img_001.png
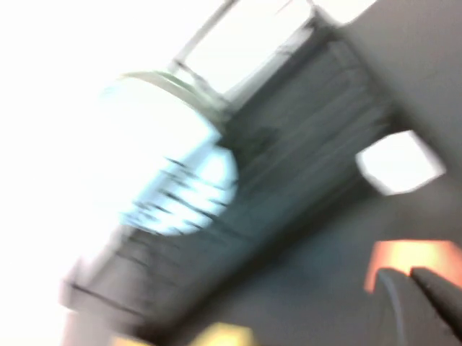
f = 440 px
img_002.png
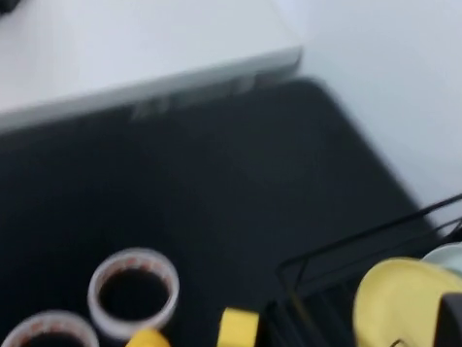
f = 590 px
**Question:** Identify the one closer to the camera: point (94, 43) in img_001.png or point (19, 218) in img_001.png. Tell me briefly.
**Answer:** That would be point (94, 43) in img_001.png.

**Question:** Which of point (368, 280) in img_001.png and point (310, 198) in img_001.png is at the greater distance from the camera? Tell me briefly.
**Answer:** I think point (310, 198) in img_001.png.

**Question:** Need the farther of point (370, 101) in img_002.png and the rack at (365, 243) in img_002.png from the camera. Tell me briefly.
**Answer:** That's point (370, 101) in img_002.png.

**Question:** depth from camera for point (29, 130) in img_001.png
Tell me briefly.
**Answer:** 67.7 centimeters from the camera.

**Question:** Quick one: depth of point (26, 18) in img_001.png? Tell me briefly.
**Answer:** 57.6 centimeters or so.

